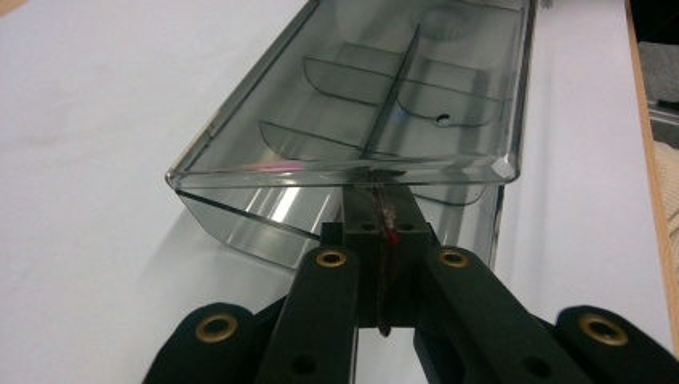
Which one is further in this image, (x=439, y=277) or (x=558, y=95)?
(x=558, y=95)

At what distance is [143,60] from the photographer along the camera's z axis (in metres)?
0.262

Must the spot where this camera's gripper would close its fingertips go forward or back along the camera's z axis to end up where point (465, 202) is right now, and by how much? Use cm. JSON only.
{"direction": "forward", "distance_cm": 6.5}

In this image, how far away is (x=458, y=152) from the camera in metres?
0.200

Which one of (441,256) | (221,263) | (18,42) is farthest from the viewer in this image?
(18,42)

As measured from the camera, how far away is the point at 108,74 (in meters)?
0.253

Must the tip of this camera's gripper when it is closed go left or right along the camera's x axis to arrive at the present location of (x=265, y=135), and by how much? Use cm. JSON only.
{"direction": "left", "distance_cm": 5.0}

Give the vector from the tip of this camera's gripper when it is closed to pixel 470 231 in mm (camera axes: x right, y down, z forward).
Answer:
(54, 12, 56)

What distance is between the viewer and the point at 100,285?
0.533 feet

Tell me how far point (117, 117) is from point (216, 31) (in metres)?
0.109

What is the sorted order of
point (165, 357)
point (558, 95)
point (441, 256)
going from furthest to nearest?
point (558, 95)
point (441, 256)
point (165, 357)

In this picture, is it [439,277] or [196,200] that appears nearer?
[439,277]

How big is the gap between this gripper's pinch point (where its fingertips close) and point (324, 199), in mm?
72

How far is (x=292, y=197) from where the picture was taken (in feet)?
0.607

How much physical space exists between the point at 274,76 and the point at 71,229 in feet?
0.439

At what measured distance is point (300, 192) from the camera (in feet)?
0.610

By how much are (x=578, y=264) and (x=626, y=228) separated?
0.120 feet

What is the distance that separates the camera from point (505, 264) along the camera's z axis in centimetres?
16.3

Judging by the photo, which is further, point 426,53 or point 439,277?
point 426,53

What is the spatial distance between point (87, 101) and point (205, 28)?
4.24 inches

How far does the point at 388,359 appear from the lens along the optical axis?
0.141 metres

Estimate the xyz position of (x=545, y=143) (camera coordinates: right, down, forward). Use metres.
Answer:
(0.122, -0.029, 0.205)

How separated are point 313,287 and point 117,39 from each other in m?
0.312

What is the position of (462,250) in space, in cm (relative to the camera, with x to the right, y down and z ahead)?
(2.7, 1.3, 7.7)

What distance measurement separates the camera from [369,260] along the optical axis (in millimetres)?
79

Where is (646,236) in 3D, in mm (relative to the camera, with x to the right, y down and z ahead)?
(151, 21, 170)

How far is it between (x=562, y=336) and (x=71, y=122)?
281 millimetres
